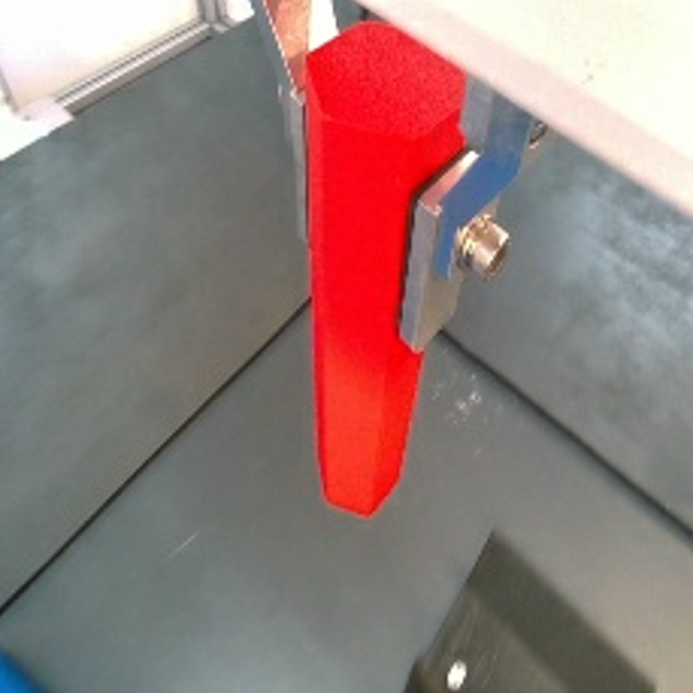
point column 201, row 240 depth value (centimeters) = 43.4
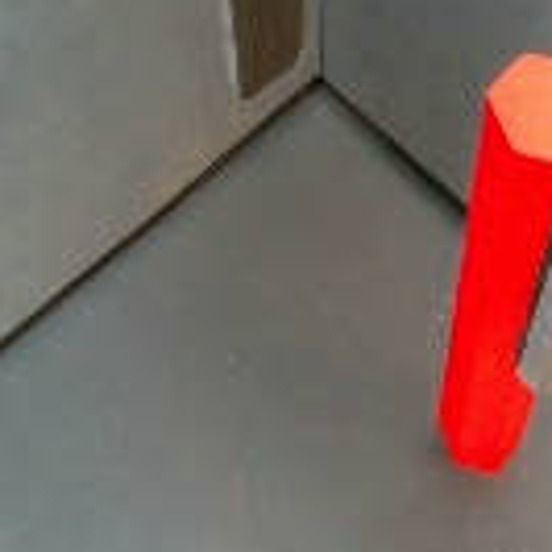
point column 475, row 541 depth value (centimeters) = 28.1
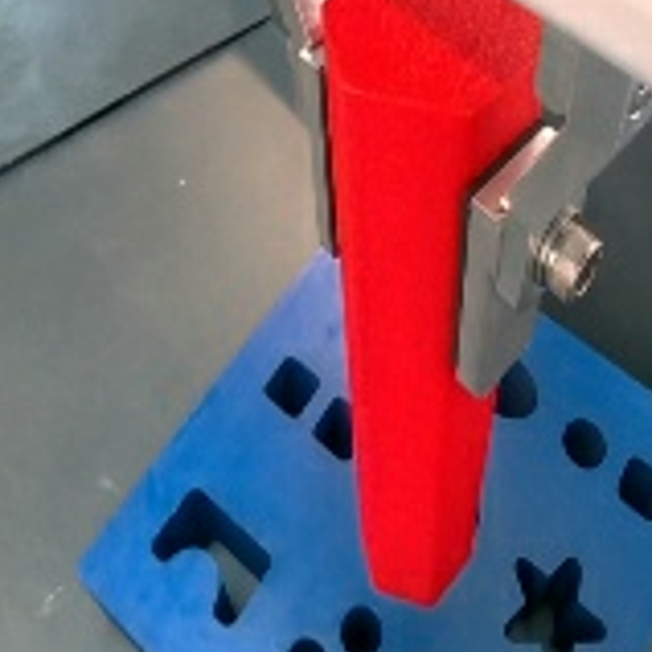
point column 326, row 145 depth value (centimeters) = 14.0
